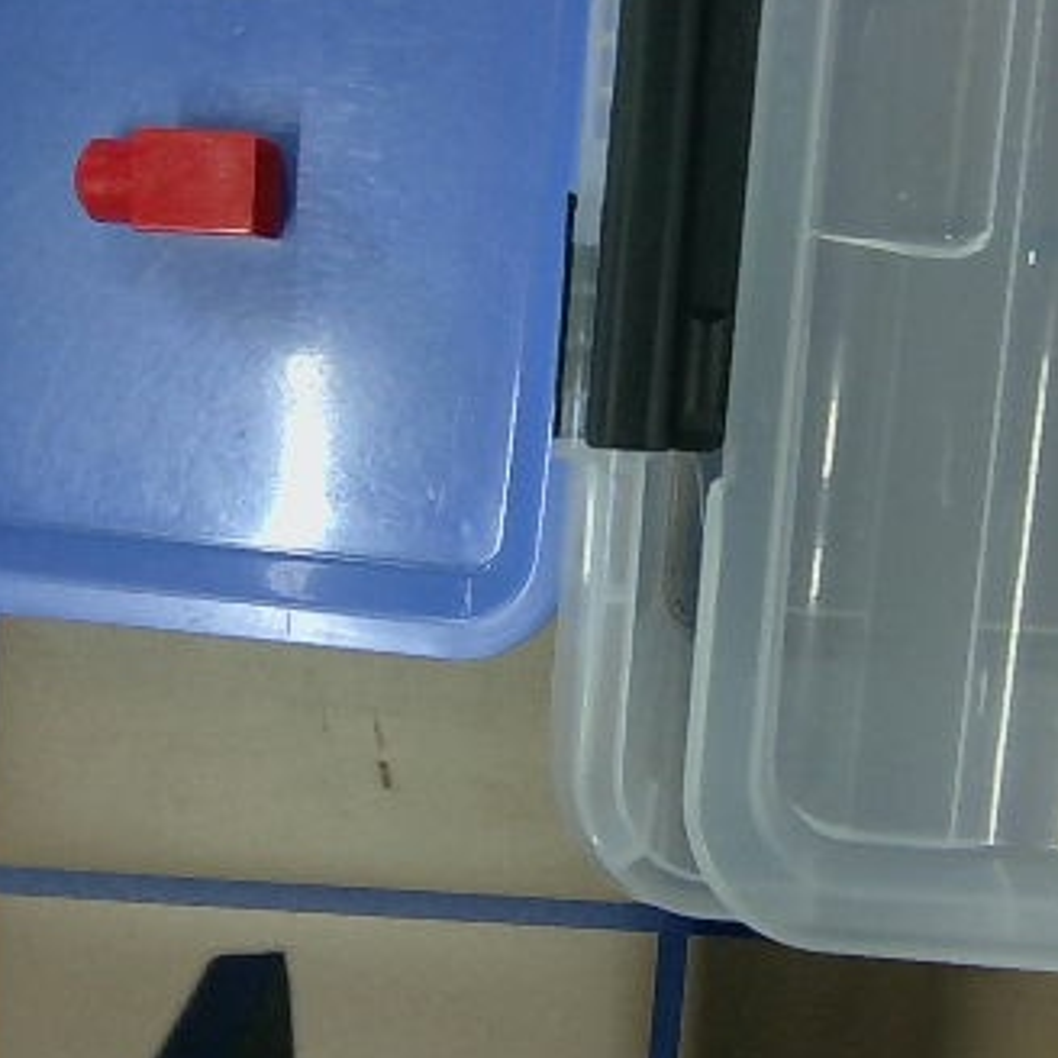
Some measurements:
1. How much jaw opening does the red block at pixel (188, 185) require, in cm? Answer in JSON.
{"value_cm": 3.3}
